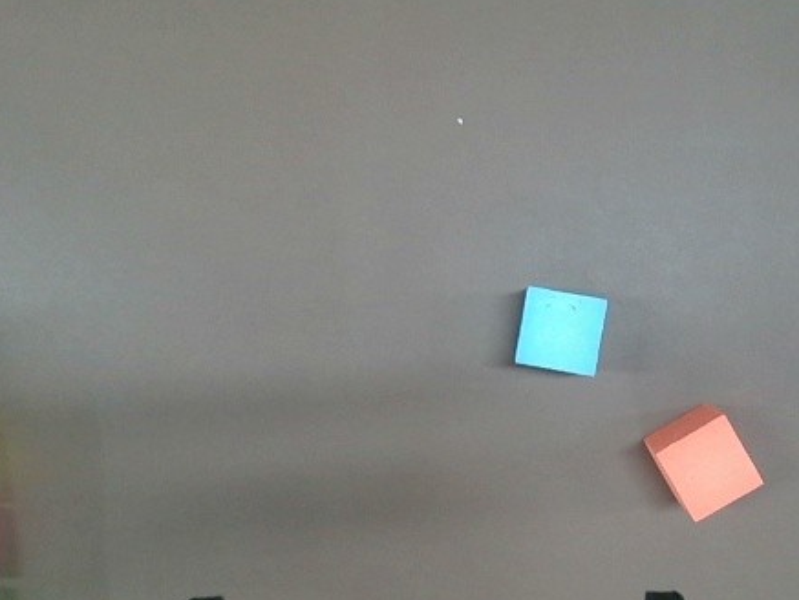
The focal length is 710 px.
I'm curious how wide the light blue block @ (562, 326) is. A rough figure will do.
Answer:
About 6 cm
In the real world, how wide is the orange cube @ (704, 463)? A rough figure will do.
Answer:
About 6 cm
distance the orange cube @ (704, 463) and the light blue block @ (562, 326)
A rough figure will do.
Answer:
About 15 cm
